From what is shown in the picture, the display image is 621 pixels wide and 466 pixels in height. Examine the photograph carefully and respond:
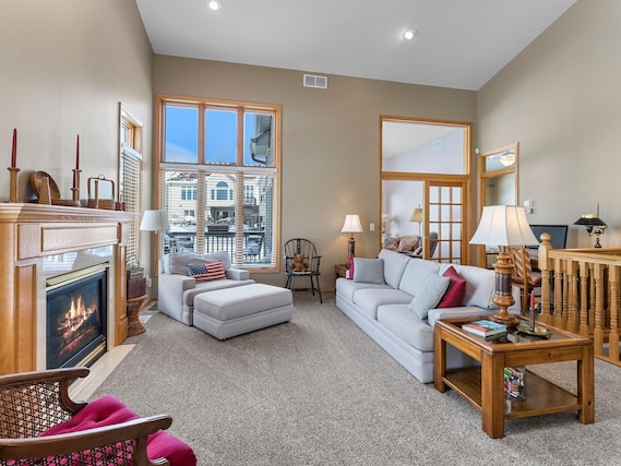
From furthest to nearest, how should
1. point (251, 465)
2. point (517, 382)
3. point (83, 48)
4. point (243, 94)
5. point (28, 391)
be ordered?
point (243, 94) > point (83, 48) > point (517, 382) > point (251, 465) > point (28, 391)

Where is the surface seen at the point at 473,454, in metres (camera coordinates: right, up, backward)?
(0.87, -1.19, -1.77)

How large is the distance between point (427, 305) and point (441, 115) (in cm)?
459

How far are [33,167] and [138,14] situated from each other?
10.5 feet

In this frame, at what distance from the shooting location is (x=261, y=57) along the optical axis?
5269 mm

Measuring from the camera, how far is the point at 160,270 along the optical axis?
453 centimetres

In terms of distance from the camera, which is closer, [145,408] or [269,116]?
[145,408]

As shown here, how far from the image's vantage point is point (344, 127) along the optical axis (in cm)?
574

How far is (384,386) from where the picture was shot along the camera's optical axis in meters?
2.51

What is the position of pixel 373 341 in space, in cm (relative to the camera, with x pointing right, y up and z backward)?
(66, -112, -346)

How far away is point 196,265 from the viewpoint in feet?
14.6

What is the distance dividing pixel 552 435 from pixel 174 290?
3848 millimetres

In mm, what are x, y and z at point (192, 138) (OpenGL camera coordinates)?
(-1905, 1539, -5428)

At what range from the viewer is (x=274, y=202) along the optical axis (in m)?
5.59

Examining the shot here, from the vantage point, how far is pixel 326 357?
3.07 meters

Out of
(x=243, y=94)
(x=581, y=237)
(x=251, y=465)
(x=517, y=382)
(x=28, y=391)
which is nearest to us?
(x=28, y=391)

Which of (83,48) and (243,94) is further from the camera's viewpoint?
(243,94)

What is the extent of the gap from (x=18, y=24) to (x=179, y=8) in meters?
2.78

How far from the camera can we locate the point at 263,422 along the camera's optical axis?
207 cm

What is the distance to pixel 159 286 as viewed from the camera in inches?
175

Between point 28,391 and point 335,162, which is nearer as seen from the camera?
point 28,391

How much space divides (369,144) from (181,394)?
4.79 metres

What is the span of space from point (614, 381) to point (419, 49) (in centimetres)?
488
